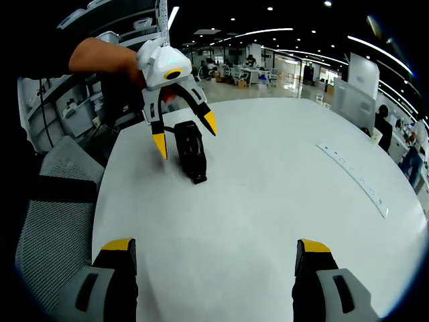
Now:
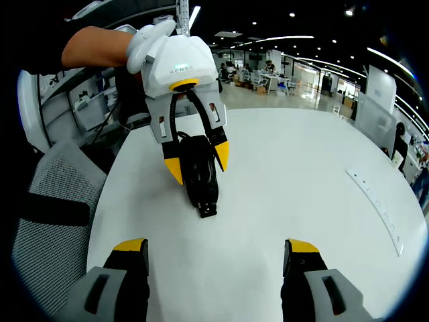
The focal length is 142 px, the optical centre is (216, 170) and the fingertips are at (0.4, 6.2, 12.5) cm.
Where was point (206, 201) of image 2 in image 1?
[197, 170]
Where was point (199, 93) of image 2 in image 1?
[182, 83]
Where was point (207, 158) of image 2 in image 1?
[196, 136]
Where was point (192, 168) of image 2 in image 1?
[185, 141]
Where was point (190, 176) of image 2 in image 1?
[183, 148]
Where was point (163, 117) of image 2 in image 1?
[153, 104]
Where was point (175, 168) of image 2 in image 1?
[162, 143]
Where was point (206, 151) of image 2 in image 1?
[194, 131]
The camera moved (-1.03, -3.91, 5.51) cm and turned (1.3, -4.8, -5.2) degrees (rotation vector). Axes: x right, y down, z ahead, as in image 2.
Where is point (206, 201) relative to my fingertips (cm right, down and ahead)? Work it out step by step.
In image 1: (197, 170)
Lens distortion: small
Corrected for the turn = (197, 170) rotated by (-1.3, 4.8, 5.2) degrees = (209, 172)
Disparity in y = 172 − 201 = -29 px
Pixels from centre = 172 − 170 = 2 px
Depth = (focal length × move down − pixels from centre × move ahead) ÷ disparity = (142 × (-3.91) − 2 × 5.51) ÷ (-29) = (-555.22 − 11.02) ÷ (-29) = -566.24 ÷ (-29) = 19.5 cm
Right of the camera = (x − centre x) × depth ÷ focal length = (206 − 216) × 19.5 ÷ 142 = -1.4 cm
Down from the camera = (y − centre y) × depth ÷ focal length = (201 − 170) × 19.5 ÷ 142 = 4.3 cm
Offset = (right, down, depth) − fingertips = (-1.4, 4.3, 19.5) − (0.4, 6.2, 12.5) = (-1.8, -1.9, 7.0) cm
Would the fingertips close on that exact spot? no
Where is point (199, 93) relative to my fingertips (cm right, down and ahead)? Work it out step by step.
In image 1: (182, 83)
Lens distortion: too large to triangulate
Estimated depth ≈ 15.6 cm
Right of the camera ≈ -2.1 cm
Down from the camera ≈ -9.5 cm
Offset = (right, down, depth) − fingertips = (-2.1, -9.5, 15.6) − (0.4, 6.2, 12.5) = (-2.5, -15.7, 3.1) cm
Would the fingertips close on that exact spot? no
